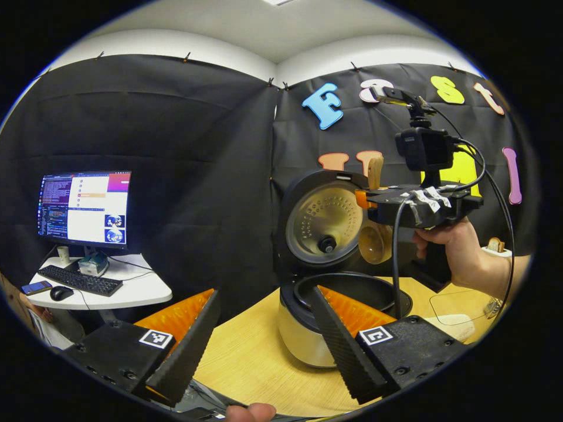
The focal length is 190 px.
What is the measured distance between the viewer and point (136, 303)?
28.5cm

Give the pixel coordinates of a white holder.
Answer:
(504, 254)

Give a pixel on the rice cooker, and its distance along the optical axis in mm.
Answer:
(304,334), 220 mm

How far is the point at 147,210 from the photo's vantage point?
2.212ft

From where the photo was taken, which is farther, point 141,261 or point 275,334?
point 141,261

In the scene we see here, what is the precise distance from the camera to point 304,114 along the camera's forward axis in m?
0.94

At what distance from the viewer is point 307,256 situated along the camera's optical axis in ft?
1.23

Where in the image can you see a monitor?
[83,206]

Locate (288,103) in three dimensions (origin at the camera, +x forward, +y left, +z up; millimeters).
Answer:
(994, -60, 770)

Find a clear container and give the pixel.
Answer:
(456,308)

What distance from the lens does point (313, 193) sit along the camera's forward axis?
1.066ft

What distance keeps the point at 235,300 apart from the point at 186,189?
69.4cm

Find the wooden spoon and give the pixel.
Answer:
(375, 242)

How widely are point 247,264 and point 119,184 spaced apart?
718mm

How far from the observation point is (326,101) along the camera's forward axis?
33.17 inches

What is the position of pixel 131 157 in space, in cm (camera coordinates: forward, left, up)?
(55.1, 61.4, 25.7)

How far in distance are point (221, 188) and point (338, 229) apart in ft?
2.16

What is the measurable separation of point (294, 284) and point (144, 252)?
76.3 centimetres

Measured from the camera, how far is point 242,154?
90.6cm

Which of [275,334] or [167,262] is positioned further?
[167,262]

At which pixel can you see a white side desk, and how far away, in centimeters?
(140, 291), 34.5 centimeters

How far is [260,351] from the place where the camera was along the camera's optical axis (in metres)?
0.26

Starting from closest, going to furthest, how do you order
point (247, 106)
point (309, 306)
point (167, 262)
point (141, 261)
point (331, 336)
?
1. point (331, 336)
2. point (309, 306)
3. point (141, 261)
4. point (167, 262)
5. point (247, 106)
